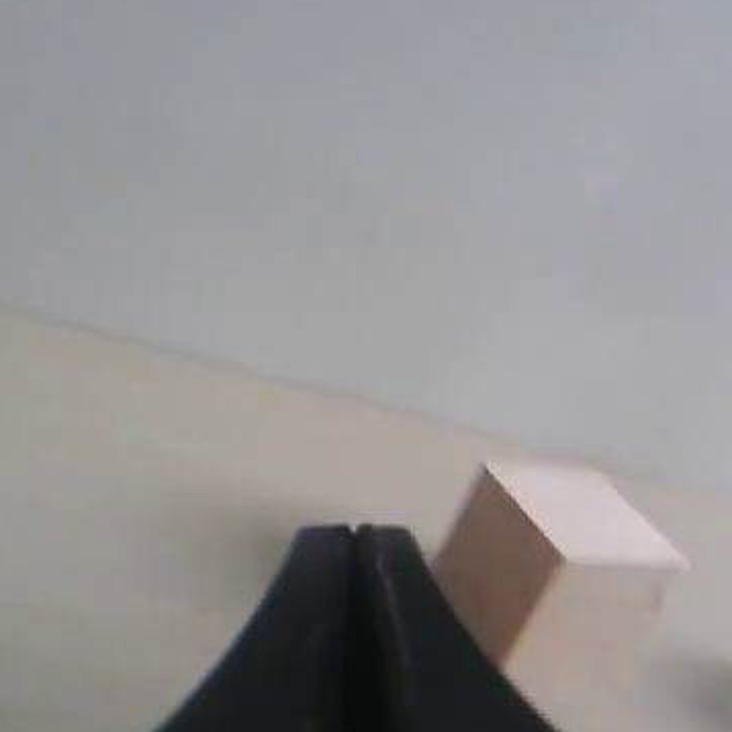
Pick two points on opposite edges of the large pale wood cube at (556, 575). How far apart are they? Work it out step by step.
Actual span ~ 11.0 cm
Edges: (472, 489), (629, 650)
Span in the image = sqrt((629 - 472)**2 + (650 - 489)**2) = 225 px
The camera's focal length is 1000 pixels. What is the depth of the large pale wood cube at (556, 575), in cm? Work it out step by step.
Depth = focal length * actual span / span in the image = 1000 * 11.0 / 225 = 48.9 cm
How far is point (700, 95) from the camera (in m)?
0.649
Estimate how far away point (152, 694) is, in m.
0.404
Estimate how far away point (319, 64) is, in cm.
61.4
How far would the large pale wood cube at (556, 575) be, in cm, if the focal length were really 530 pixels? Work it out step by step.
Depth = focal length * actual span / span in the image = 530 * 11.0 / 225 = 25.9 cm
